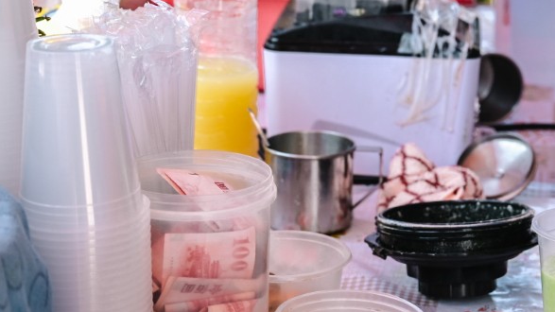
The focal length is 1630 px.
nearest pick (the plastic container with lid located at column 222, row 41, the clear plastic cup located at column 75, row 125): clear plastic cup
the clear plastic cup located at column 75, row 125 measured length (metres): 0.1
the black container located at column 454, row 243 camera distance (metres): 1.3
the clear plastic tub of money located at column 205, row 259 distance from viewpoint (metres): 1.1
